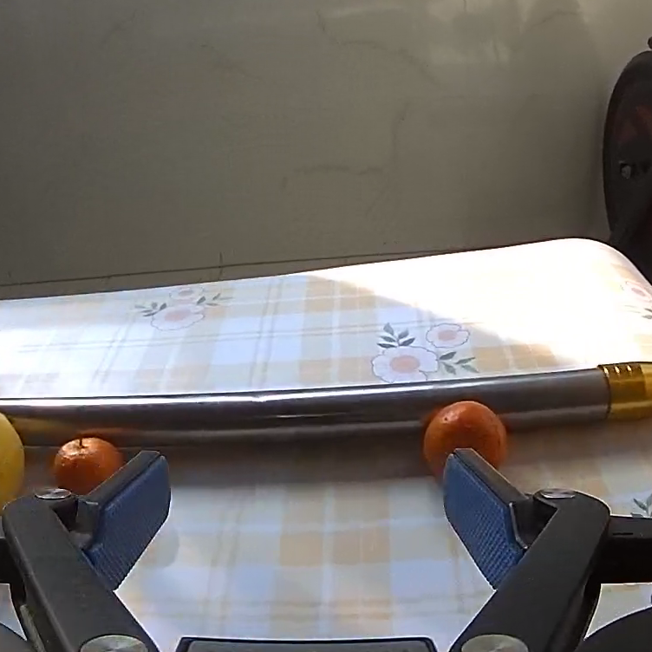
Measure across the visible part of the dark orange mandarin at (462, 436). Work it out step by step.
True size ≈ 3.9 cm
Edges: (423, 444), (505, 429)
Size in pixels = √((505 − 423)² + (444 − 429)²) = 83 px
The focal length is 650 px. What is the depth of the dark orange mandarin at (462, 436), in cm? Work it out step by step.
Distance = focal length × true size ÷ size in pixels = 650 × 3.9 ÷ 83 = 30.5 cm
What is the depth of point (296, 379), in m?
0.384
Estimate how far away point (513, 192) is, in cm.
143.1
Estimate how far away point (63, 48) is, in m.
1.304
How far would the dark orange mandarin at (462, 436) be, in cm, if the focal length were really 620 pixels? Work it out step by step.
Distance = focal length × true size ÷ size in pixels = 620 × 3.9 ÷ 83 = 29.1 cm
